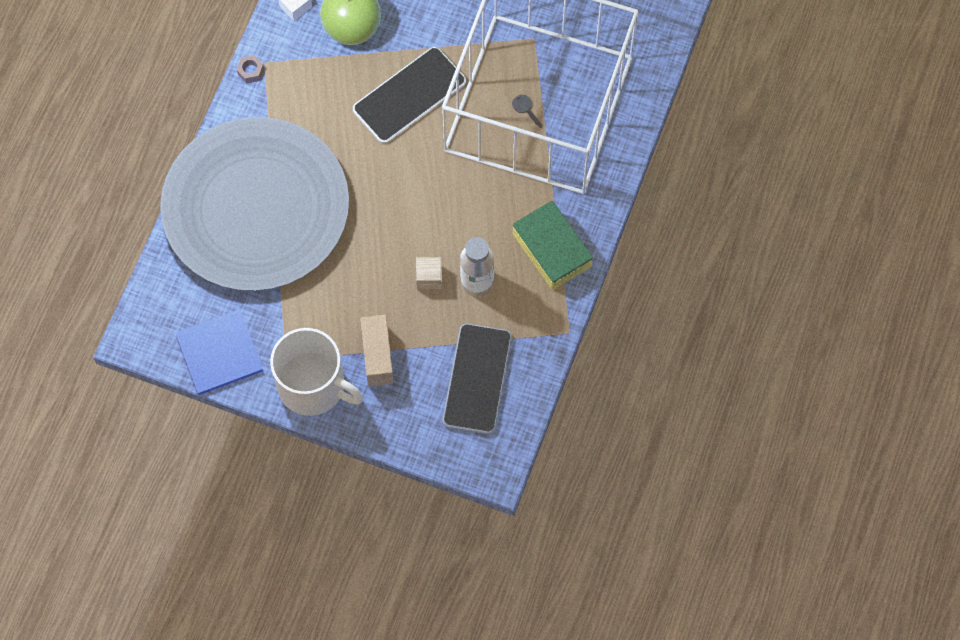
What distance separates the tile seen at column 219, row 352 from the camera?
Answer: 2.79 meters
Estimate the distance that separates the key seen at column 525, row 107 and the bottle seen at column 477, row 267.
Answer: 0.29 meters
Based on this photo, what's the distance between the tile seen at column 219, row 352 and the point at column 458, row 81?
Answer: 0.47 meters
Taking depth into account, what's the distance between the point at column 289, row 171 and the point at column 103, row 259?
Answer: 0.76 meters
